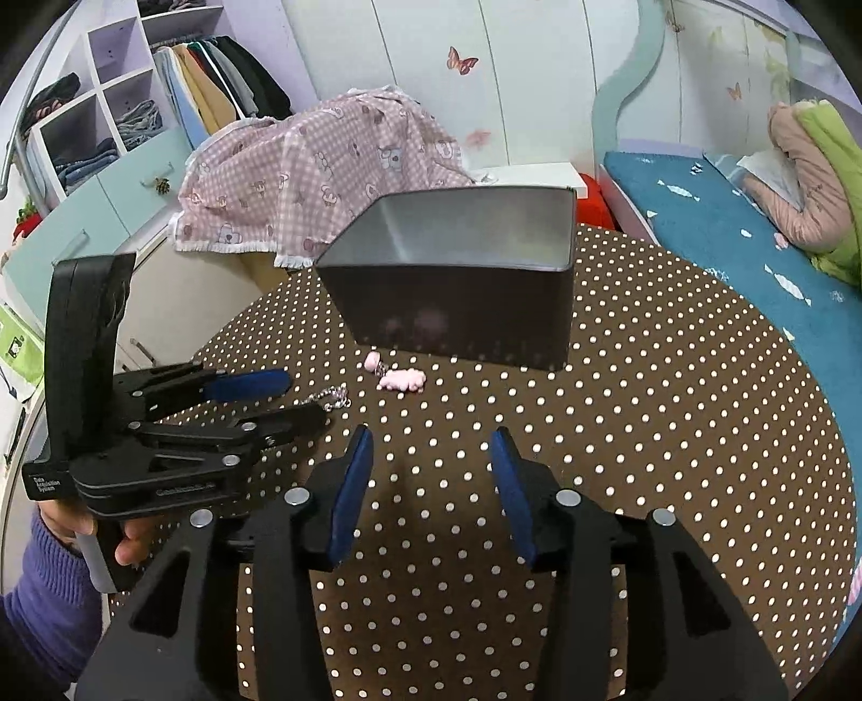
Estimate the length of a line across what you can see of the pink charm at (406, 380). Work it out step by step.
True size ≈ 2.7 cm
Edges: (380, 380), (425, 380)
Apparent size = 425 − 380 = 45 px
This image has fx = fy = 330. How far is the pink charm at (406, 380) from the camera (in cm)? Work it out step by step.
Distance = focal length × true size / apparent size = 330 × 2.7 / 45 = 19.8 cm
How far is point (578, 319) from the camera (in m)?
0.196
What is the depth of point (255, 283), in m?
1.020
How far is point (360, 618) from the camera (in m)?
0.112
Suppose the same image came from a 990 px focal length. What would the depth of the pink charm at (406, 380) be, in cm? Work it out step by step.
Distance = focal length × true size / apparent size = 990 × 2.7 / 45 = 59.4 cm
